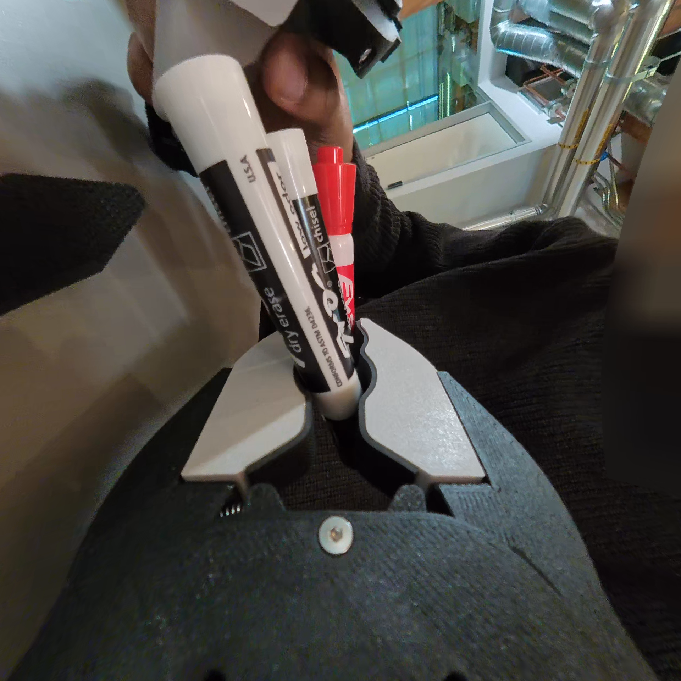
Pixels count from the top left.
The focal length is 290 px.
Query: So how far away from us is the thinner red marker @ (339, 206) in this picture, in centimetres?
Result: roughly 10.3 cm
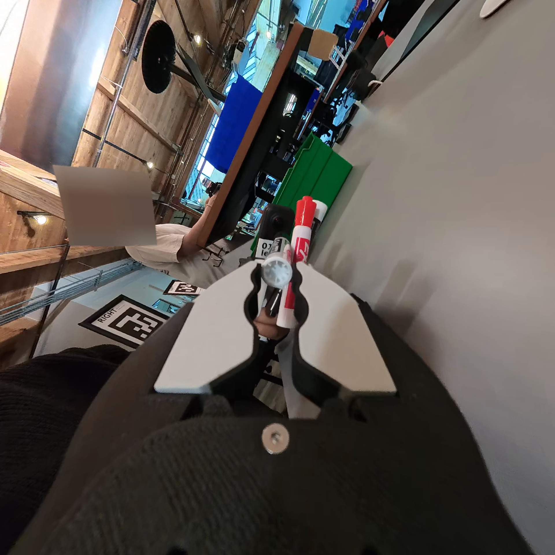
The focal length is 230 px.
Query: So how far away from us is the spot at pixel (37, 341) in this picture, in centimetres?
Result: roughly 364.5 cm
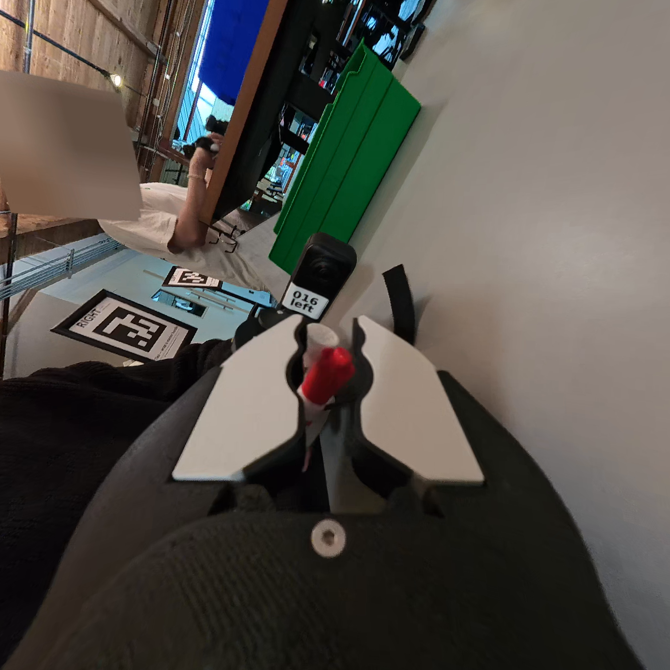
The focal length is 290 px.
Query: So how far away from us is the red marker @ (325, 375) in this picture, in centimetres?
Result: roughly 13.2 cm
